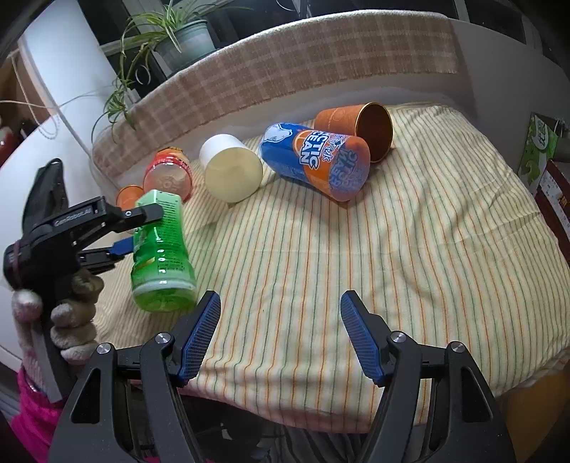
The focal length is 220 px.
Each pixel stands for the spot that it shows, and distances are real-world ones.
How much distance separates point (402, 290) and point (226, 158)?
225 millimetres

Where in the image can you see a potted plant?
(185,38)

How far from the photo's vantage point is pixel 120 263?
31.2cm

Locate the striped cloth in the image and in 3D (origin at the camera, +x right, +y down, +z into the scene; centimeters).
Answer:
[356, 249], at (6.5, 1.1, 18.1)

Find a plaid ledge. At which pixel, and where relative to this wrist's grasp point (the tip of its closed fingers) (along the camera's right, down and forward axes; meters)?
[285,67], offset (0.006, -0.335, 0.174)

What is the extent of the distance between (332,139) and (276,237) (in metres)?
0.11

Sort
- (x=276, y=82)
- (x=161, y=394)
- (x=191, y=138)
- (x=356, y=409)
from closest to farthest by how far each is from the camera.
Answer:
(x=161, y=394) < (x=356, y=409) < (x=276, y=82) < (x=191, y=138)

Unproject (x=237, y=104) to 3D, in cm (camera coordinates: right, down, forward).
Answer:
(-8.6, -25.9, 36.8)

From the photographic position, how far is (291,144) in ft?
0.70

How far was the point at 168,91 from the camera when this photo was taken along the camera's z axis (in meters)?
0.34

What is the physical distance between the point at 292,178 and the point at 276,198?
0.04 metres

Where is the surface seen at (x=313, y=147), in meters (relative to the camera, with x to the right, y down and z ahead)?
(0.030, -0.084, 0.195)

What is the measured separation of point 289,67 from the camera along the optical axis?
30.2 cm

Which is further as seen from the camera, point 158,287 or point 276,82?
point 276,82

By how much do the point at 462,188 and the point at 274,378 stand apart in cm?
24.9

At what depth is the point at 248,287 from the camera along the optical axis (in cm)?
19.8

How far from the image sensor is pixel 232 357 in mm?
159

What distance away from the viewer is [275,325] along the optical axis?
166mm

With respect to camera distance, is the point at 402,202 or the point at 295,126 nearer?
the point at 402,202

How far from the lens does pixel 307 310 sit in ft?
0.54
